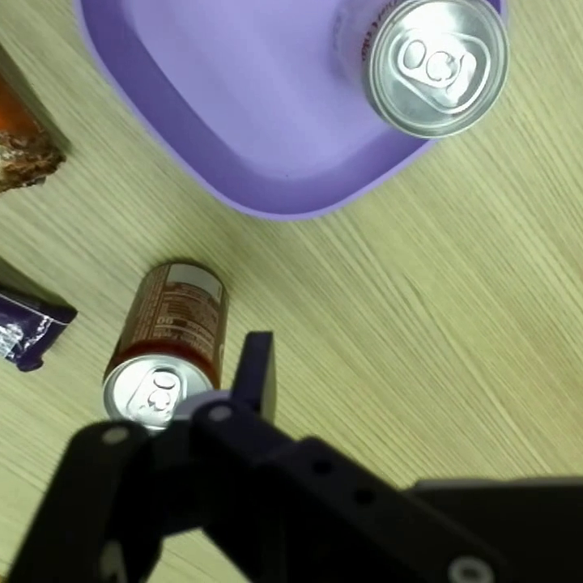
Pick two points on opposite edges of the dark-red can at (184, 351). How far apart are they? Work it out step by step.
True size ≈ 5.6 cm
Edge pixels: (123, 327), (222, 367)
Size in pixels = √((222 − 123)² + (367 − 327)²) = 107 px
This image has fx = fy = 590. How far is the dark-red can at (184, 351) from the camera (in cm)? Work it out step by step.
Depth = focal length × true size / size in pixels = 590 × 5.6 / 107 = 30.9 cm
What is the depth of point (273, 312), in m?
0.392
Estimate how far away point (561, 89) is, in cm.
34.0
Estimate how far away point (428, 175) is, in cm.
35.7
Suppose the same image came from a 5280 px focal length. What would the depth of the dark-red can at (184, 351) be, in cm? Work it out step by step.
Depth = focal length × true size / size in pixels = 5280 × 5.6 / 107 = 276.3 cm
